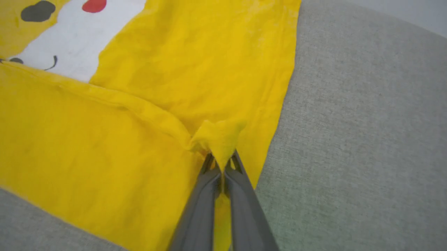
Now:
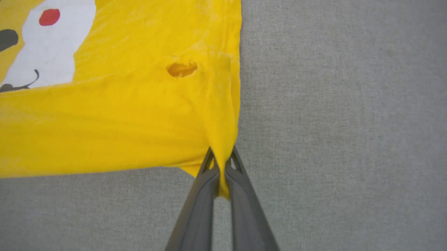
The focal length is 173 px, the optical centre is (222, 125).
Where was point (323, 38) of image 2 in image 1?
[389, 213]
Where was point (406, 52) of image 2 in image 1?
out of view
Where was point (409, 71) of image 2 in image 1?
out of view
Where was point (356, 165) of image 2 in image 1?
out of view
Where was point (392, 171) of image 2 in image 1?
out of view
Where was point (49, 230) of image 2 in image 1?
out of view
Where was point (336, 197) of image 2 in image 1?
out of view
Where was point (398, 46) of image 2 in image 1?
out of view
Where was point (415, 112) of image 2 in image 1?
out of view
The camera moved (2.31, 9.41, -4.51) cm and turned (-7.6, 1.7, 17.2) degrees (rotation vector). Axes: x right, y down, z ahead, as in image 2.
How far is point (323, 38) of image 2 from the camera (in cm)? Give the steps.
Same point in image 1: (389, 213)
Lens distortion: too large to triangulate
Depth by eye ~ 16.6 cm
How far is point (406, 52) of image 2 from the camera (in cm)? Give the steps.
Same point in image 1: out of view, so can't triangulate
Depth by eye ~ 16.9 cm
